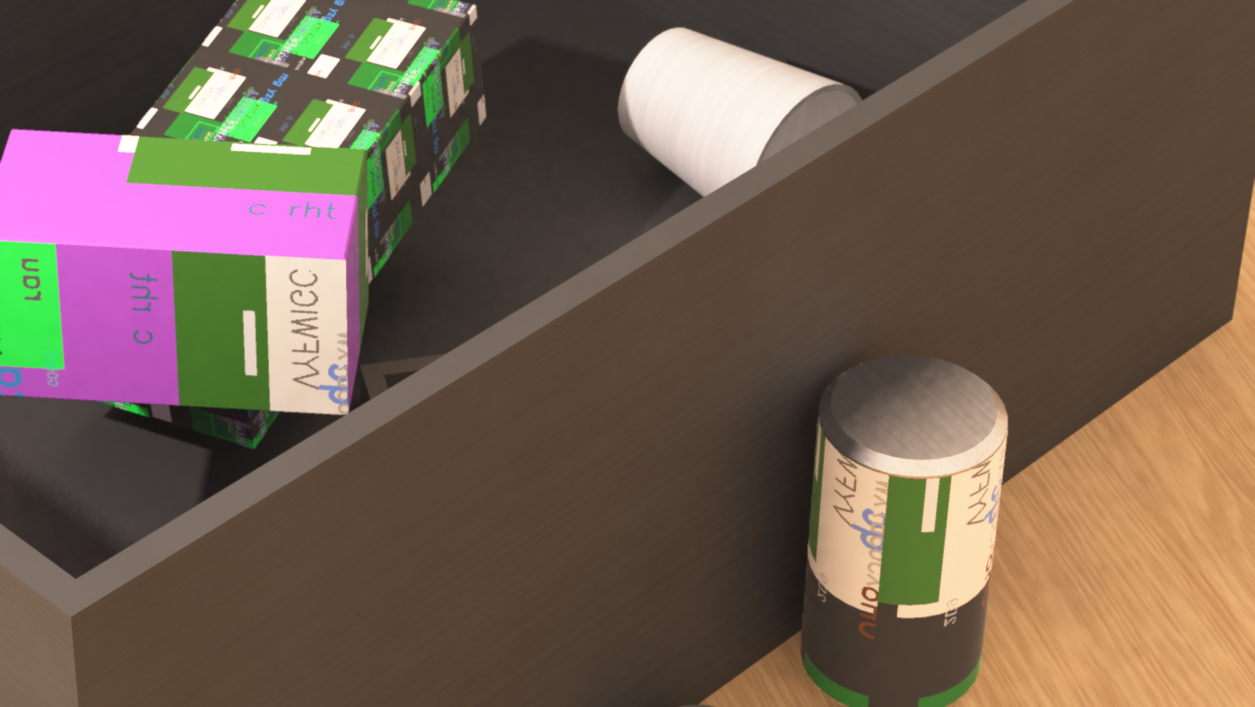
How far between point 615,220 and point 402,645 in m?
0.420

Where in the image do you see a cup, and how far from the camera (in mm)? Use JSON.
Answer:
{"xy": [721, 106], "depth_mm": 1568}

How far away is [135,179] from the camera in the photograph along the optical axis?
53.18 inches

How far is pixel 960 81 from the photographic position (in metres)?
1.322

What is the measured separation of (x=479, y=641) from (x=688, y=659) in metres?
0.130

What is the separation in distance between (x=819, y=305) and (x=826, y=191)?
0.049 m

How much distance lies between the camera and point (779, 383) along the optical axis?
1.324 m

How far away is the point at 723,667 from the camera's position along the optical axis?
138.6 cm

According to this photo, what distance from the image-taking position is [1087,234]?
1.444m

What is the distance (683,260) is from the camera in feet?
4.076

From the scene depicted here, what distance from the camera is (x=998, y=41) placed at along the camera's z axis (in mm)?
1332

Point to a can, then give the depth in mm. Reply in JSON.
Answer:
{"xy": [902, 532], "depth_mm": 1321}

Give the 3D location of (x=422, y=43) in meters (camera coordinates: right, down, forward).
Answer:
(-0.081, -0.122, 1.508)

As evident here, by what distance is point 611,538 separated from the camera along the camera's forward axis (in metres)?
1.288

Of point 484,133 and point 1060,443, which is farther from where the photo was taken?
point 484,133

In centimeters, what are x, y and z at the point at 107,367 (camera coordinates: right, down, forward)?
(-18.4, 0.5, 135.1)

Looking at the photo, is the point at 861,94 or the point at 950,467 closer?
the point at 950,467

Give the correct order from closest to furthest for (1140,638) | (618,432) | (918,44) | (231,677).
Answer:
(231,677) → (618,432) → (1140,638) → (918,44)

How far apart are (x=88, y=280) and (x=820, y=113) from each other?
395 mm
